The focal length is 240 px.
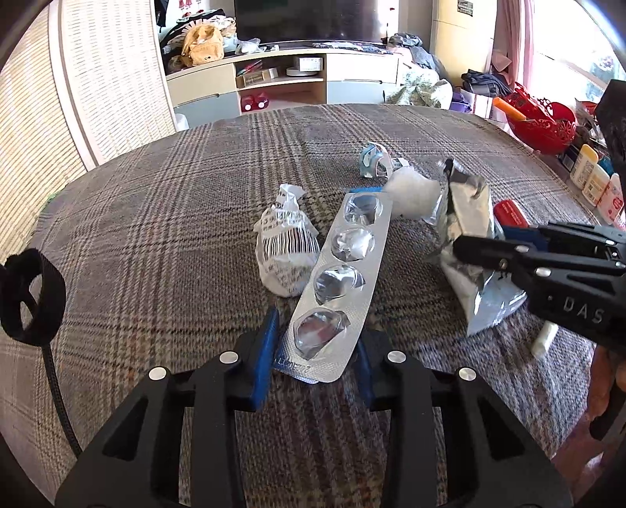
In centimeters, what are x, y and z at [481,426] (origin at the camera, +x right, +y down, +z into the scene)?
(4.5, 4.7, 4.0)

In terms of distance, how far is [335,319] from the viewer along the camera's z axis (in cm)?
10.0

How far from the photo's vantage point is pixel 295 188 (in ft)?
0.538

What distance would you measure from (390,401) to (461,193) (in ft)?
0.404

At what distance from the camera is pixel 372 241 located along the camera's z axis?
0.122 metres

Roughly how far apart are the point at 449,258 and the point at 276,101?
5.036ft

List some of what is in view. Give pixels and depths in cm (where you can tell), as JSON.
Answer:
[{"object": "barcode", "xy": [286, 245], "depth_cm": 13.3}, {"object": "plaid tablecloth", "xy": [164, 218], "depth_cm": 18.2}, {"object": "blister pack", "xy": [340, 285], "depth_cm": 10.9}, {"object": "white wad", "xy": [411, 191], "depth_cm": 14.4}, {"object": "red basket", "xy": [544, 124]}, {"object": "pouch", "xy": [470, 218], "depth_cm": 11.6}]

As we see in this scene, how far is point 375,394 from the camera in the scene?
62mm

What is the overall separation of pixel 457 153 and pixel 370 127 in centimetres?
12.4

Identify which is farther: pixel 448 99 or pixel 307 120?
pixel 448 99

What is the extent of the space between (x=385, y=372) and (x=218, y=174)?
0.743 ft

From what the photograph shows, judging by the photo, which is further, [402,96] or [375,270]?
[402,96]

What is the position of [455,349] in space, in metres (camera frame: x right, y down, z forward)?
(0.078, 0.054, 0.109)

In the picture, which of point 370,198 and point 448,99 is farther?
point 448,99

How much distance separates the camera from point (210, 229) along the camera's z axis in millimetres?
171

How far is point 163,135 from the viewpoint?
26.91 inches

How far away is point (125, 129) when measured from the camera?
0.468 meters

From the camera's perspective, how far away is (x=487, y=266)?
0.328 feet
